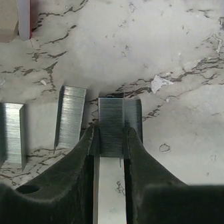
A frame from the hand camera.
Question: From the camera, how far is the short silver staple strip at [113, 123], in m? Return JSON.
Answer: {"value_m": 0.148}

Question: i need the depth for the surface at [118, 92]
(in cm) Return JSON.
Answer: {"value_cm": 14.5}

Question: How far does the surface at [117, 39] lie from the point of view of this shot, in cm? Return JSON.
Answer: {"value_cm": 13.4}

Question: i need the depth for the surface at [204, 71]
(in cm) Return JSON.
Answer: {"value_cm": 13.9}

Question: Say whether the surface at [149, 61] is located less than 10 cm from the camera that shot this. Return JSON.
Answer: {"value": false}

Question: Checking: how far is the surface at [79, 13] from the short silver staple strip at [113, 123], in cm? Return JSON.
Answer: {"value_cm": 5.6}

